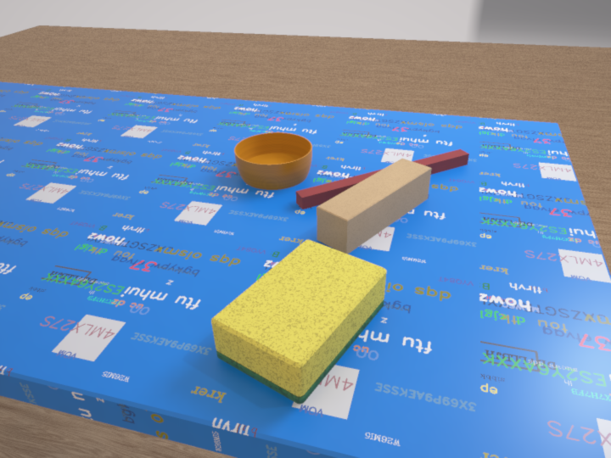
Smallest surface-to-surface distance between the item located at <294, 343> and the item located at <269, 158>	14.0 cm
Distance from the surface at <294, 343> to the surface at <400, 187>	21.0 cm
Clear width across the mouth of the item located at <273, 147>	8.2 cm
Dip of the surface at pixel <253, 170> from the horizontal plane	87 degrees
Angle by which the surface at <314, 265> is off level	0 degrees
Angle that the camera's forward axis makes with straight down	57 degrees
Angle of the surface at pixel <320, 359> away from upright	0 degrees
